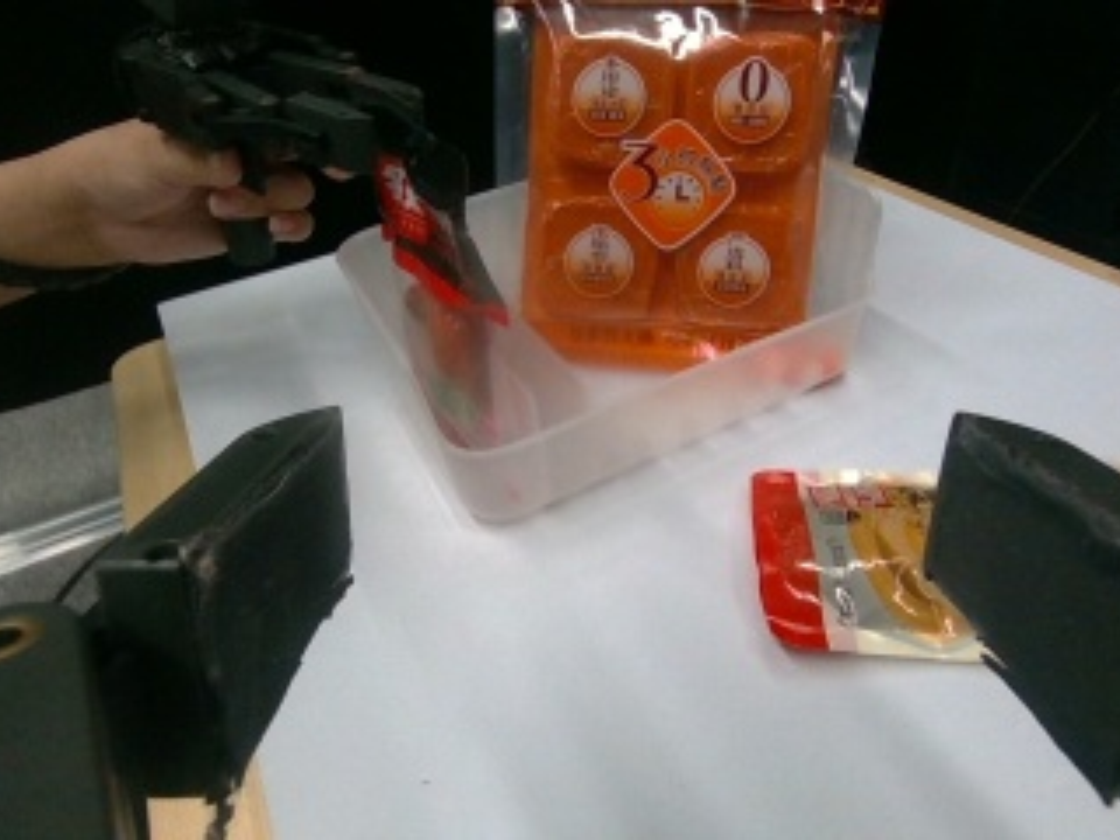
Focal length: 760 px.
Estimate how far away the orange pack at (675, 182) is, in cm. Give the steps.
True size: about 14.3 cm
Endpoints: (529, 178), (816, 186)
Size in pixels = sqrt((816 - 529)^2 + (186 - 178)^2) = 287 px
Depth = focal length * true size / size in pixels = 760 * 14.3 / 287 = 37.9 cm
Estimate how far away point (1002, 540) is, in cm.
8.1
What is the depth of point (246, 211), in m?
0.361
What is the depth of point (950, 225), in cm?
51.0
